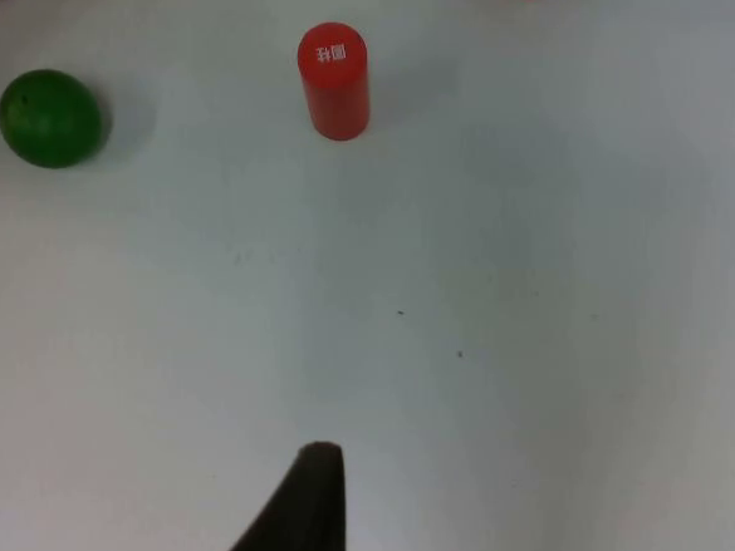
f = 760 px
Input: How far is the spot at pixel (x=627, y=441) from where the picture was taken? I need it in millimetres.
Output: That's 340 mm.
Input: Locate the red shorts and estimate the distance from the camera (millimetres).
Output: I don't see any red shorts in this image.
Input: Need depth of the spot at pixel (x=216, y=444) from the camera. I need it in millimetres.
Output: 345 mm from the camera.
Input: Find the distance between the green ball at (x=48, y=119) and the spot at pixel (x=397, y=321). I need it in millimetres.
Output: 179 mm or so.
